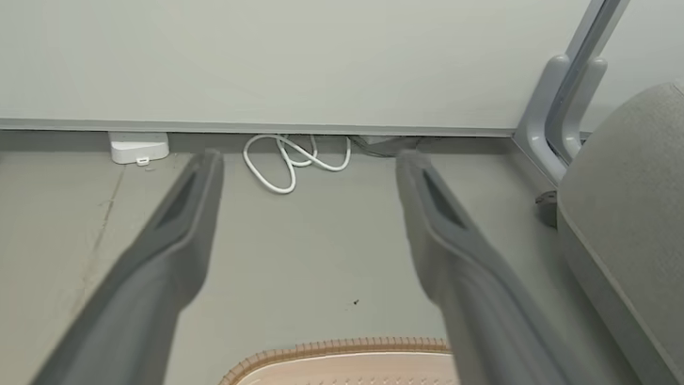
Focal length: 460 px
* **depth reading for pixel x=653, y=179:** 52 centimeters
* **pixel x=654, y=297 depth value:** 52 centimeters
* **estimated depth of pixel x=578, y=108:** 86 centimeters
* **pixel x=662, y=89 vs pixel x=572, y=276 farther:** pixel x=572, y=276
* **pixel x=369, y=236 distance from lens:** 73 centimeters
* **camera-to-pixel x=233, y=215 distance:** 71 centimeters
